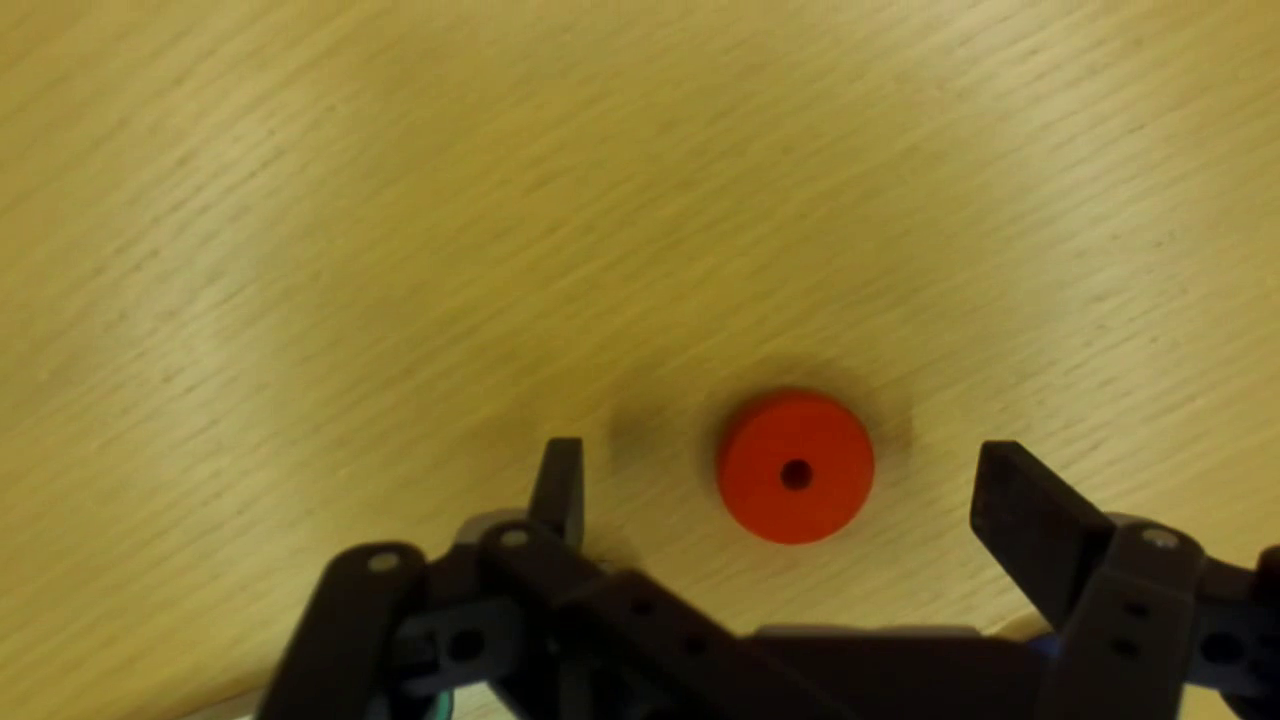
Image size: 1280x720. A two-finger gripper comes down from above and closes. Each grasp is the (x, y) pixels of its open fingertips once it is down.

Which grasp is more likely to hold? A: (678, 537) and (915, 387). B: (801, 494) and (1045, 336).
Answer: A

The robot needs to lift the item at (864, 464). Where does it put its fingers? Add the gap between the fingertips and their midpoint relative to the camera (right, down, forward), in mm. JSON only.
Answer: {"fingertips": [[687, 522], [903, 402]], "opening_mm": 60, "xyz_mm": [36, 24, 178]}

